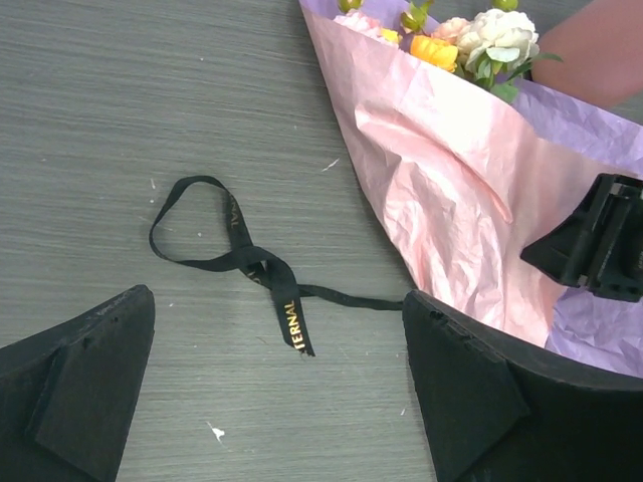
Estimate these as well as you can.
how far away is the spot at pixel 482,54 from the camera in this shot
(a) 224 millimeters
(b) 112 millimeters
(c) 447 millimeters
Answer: c
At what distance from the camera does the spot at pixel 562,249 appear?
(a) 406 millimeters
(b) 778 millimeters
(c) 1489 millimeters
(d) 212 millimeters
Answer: a
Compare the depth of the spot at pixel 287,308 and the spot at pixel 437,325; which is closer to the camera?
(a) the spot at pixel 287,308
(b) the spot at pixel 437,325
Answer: b
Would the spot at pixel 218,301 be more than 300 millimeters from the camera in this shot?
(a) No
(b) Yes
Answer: b
